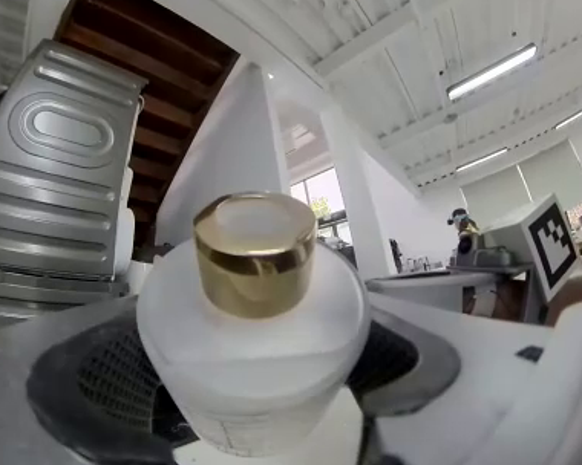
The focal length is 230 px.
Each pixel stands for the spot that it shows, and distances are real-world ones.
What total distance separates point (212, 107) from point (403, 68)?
2.065m

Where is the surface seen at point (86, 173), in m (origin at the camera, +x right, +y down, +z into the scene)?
(-0.635, -0.154, 0.535)

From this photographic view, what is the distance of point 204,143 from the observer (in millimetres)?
1850

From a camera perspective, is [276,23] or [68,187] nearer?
[68,187]

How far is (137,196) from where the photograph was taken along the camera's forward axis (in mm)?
1881

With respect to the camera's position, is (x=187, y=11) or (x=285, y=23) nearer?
(x=187, y=11)

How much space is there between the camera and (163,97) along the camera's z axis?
4.714ft

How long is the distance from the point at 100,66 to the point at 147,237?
6.845 feet

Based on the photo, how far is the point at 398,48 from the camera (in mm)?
1727

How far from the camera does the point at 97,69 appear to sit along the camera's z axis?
21.46 inches

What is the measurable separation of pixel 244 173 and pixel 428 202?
6285 mm

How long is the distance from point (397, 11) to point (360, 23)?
33.6cm

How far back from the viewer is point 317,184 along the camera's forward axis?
18.062 feet

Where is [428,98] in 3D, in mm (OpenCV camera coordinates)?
(1880, -1633, 2552)

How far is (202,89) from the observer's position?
154.7 centimetres

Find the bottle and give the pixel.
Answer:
[251, 335]

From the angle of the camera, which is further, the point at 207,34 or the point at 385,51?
the point at 385,51

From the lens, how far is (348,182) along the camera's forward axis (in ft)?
6.442
